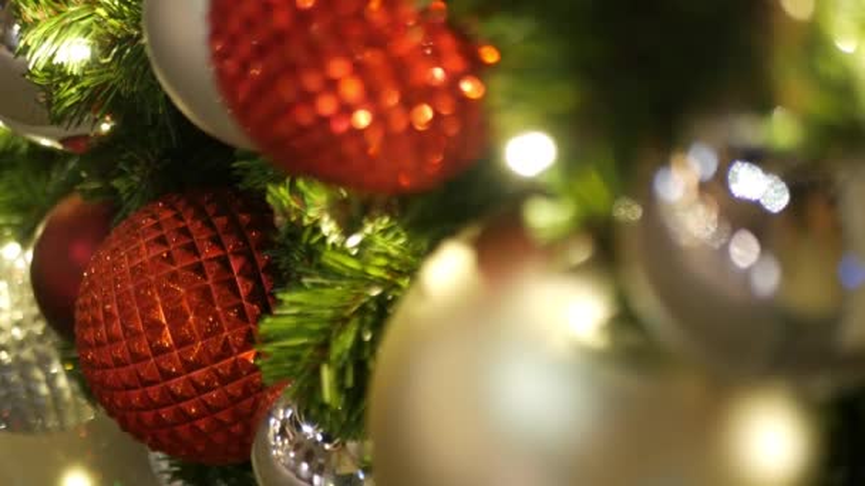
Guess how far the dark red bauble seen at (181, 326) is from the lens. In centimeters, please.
51.7 cm
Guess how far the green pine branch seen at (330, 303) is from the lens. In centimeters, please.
46.0 cm
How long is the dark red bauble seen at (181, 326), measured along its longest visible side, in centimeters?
8.1 cm
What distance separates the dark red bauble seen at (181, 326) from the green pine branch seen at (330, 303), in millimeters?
75 mm
